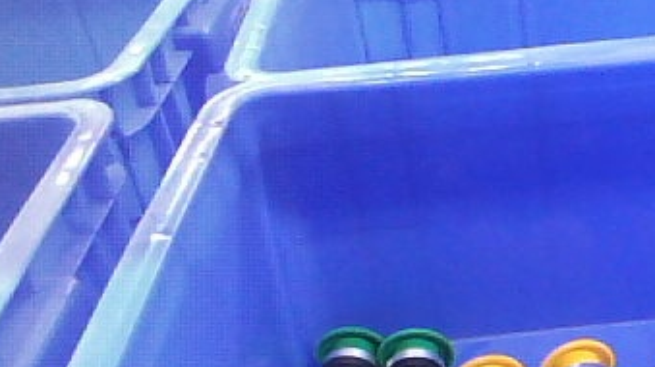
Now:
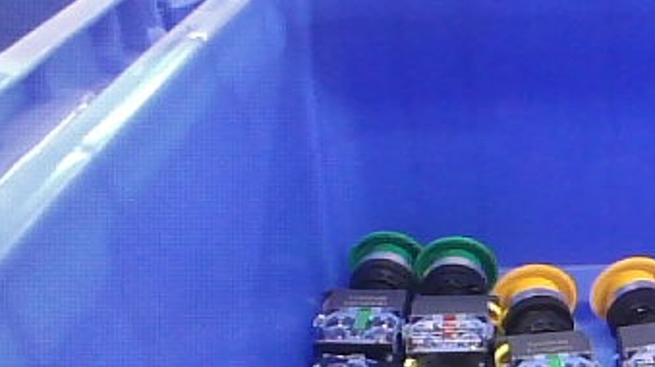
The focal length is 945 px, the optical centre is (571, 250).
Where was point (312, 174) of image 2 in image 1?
[275, 291]
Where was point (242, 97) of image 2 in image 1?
[209, 264]
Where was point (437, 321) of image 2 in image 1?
out of view
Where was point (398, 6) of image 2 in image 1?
[342, 131]
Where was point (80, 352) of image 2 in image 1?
out of view
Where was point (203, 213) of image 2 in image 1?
out of view
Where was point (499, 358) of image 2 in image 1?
out of view
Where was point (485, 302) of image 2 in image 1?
out of view
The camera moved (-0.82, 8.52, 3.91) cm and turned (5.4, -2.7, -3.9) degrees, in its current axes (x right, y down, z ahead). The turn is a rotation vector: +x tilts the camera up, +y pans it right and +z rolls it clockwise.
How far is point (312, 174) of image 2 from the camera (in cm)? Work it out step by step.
Match in image 1: (275, 291)
Lens distortion: small
Corrected for the turn = (275, 291) rotated by (-5.4, 2.7, 3.9) degrees = (316, 361)
Parallax in y = 361 - 174 = 187 px
Pixels from centre = 361 - 250 = 111 px
Depth = (focal length · move down - pixels from centre · move ahead) / parallax = (945 · 8.52 - 111 · 3.91) / 187 = (8051.4 - 434.01) / 187 = 7617.39 / 187 = 40.7 cm
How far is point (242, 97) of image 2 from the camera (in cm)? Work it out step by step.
Match in image 1: (209, 264)
Lens distortion: small
Corrected for the turn = (209, 264) rotated by (-5.4, 2.7, 3.9) degrees = (255, 329)
Parallax in y = 329 - 97 = 232 px
Pixels from centre = 329 - 250 = 79 px
Depth = (focal length · move down - pixels from centre · move ahead) / parallax = (945 · 8.52 - 79 · 3.91) / 232 = (8051.4 - 308.89) / 232 = 7742.51 / 232 = 33.4 cm
